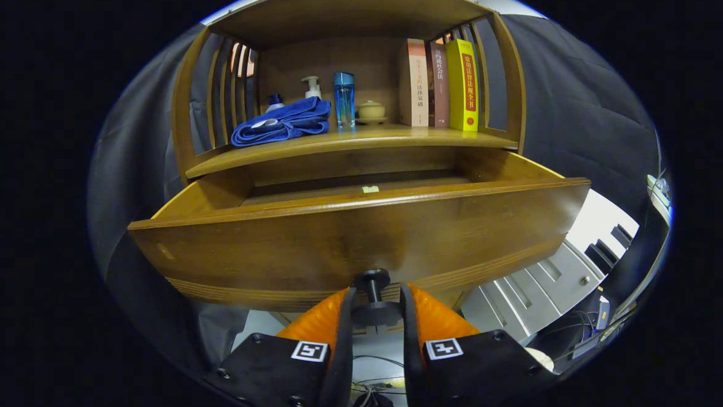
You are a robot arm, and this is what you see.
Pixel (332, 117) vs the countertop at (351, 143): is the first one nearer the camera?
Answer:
no
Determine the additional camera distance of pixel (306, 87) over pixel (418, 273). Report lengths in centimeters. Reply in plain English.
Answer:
I'd say 32.6cm.
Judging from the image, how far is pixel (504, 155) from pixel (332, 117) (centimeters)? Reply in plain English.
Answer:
About 45.8cm apart.
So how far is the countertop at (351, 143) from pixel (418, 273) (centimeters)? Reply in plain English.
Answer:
I get 18.1cm.
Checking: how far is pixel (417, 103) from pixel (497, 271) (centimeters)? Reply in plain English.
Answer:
approx 40.5cm
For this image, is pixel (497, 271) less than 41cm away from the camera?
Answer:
yes
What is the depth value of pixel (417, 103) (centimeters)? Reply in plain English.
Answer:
I'd estimate 38.6cm.
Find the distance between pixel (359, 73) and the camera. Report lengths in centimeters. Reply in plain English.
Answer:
Around 47.7cm.
